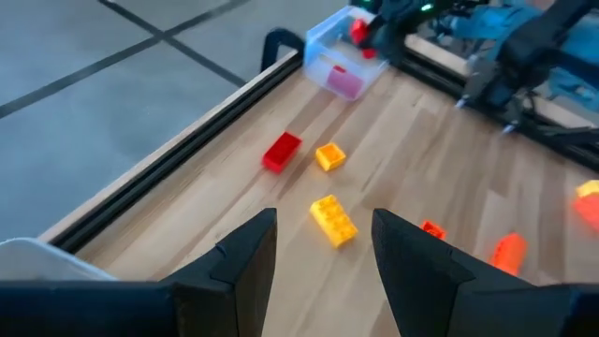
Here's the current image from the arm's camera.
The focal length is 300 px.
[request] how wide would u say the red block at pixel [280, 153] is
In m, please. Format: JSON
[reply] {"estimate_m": 0.035}
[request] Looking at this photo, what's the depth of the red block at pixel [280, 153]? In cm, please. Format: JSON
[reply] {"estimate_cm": 44.3}
